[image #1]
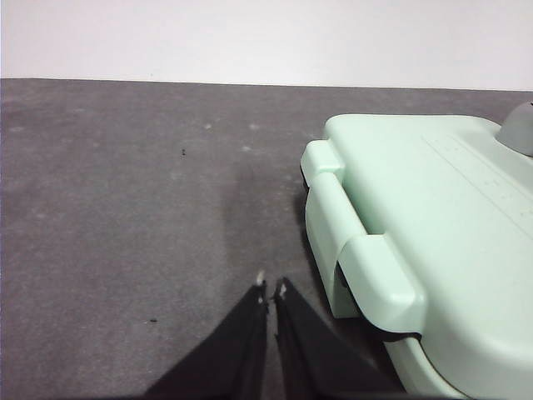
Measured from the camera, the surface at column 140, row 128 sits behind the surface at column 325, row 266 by 239mm.
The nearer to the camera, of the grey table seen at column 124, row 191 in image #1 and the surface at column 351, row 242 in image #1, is the surface at column 351, row 242 in image #1.
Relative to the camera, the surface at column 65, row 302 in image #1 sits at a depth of 254mm.
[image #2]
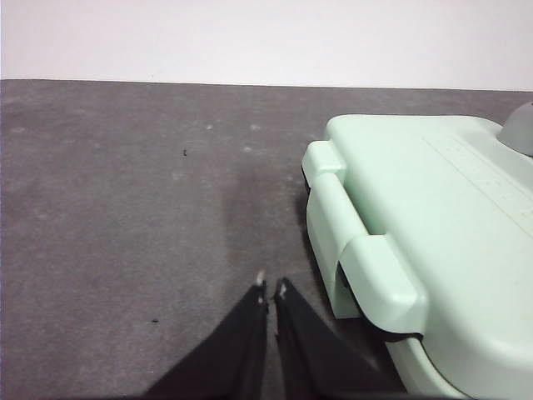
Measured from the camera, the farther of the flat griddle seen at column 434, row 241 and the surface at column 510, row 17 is the surface at column 510, row 17.
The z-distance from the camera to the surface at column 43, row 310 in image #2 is 249mm.
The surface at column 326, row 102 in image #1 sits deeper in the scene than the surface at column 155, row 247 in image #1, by 328mm.
